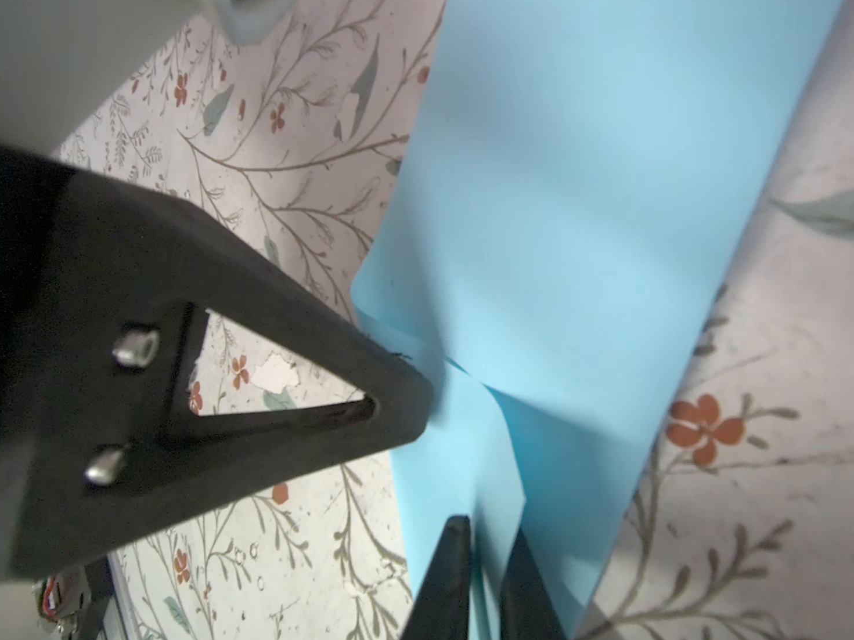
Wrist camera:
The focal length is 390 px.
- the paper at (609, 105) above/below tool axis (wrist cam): up 3.5 inches
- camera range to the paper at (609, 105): 3.4 inches
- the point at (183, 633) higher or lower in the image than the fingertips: lower
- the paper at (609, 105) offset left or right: right 1.2 inches
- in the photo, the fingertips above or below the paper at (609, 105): below
